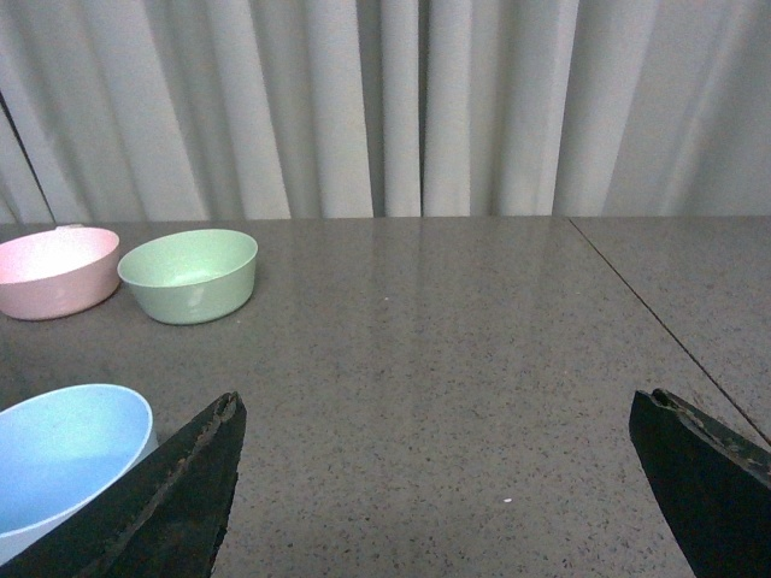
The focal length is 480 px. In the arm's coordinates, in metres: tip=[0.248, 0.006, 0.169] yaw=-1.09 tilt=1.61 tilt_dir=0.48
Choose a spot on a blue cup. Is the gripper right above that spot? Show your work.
Blue cup: at (60, 452)
Where the gripper would land: below the image
Error right in the image: about -0.164 m
Error up in the image: about 0.085 m
Image right, in the arm's axes = (cos(yaw), sin(yaw)) = (cos(-1.09), sin(-1.09)) = (0.462, -0.887)
Image up, in the arm's axes = (-sin(yaw), cos(yaw)) = (0.887, 0.462)
Move = error right * image right + error up * image up = -0.164 * (0.462, -0.887) + 0.085 * (0.887, 0.462) = (0.000, 0.185) m
Goal = tip + move = (0.248, 0.006) + (0.000, 0.185) = (0.248, 0.191) m
Length of the move = sqrt(0.000^2 + 0.185^2) = 0.185 m
Lined up (within 0.02 m)? 0.185 >= 0.02, so no
